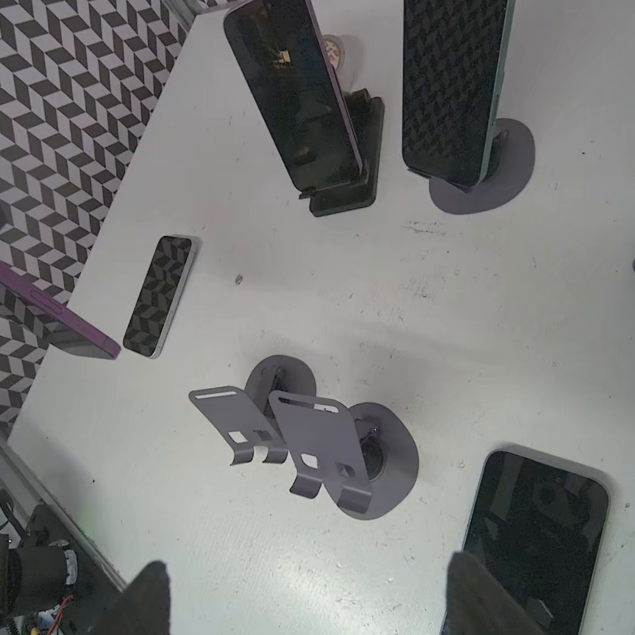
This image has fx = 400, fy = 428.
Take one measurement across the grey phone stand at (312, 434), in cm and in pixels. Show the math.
Real size ≈ 16.3 cm
Edges: (216, 388), (413, 483)
Size in the image = √((413 - 216)² + (483 - 388)²) = 219 px
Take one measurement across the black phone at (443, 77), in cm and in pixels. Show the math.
Real size ≈ 6.4 cm
Edges: (403, 77), (501, 79)
Size in the image = √((501 - 403)² + (79 - 77)²) = 98 px
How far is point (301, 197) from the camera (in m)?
0.403
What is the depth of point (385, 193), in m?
0.387
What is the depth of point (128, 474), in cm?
46.2
